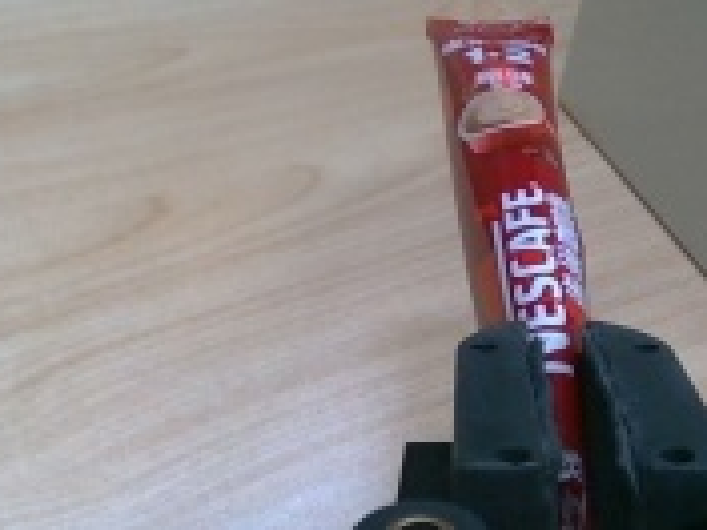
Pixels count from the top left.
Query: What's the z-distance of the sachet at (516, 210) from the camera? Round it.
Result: Approx. 13 cm
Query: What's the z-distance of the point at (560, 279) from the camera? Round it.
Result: Approx. 12 cm
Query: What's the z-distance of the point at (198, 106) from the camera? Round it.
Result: Approx. 26 cm
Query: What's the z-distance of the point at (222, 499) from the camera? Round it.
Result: Approx. 18 cm
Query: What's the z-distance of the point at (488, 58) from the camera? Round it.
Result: Approx. 16 cm
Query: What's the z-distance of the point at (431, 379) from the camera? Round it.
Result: Approx. 20 cm
